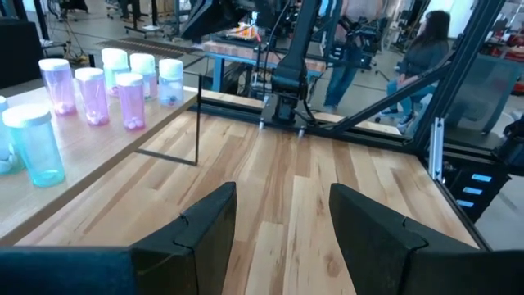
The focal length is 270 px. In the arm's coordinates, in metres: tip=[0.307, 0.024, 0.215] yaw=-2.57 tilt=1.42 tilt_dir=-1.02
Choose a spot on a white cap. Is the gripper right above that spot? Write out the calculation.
White cap: at (24, 115)
Spot straight below the gripper: below the image
Error right in the image ≈ -0.181 m
Error up in the image ≈ 0.089 m
Image right, in the arm's axes = (cos(yaw), sin(yaw)) = (cos(-2.57), sin(-2.57)) = (-0.841, -0.541)
Image up, in the arm's axes = (-sin(yaw), cos(yaw)) = (0.541, -0.841)
Move = error right × image right + error up × image up = -0.181 × (-0.841, -0.541) + 0.089 × (0.541, -0.841) = (0.200, 0.023) m
Target = tip + move = (0.307, 0.024) + (0.200, 0.023) = (0.507, 0.047) m
Distance to move = √(0.200² + 0.023²) = 0.201 m
Lined up (within 0.02 m)? 0.201 ≥ 0.02, so no
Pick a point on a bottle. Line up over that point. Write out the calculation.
Bottle: at (55, 69)
Spot straight below the gripper: below the image
Error right in the image ≈ -0.239 m
Error up in the image ≈ 0.207 m
Image right, in the arm's axes = (cos(yaw), sin(yaw)) = (cos(-2.57), sin(-2.57)) = (-0.841, -0.541)
Image up, in the arm's axes = (-sin(yaw), cos(yaw)) = (0.541, -0.841)
Move = error right × image right + error up × image up = -0.239 × (-0.841, -0.541) + 0.207 × (0.541, -0.841) = (0.313, -0.045) m
Target = tip + move = (0.307, 0.024) + (0.313, -0.045) = (0.620, -0.021) m
Distance to move = √(0.313² + (-0.045)²) = 0.316 m
Lined up already (within 0.02 m)? 0.316 ≥ 0.02, so no
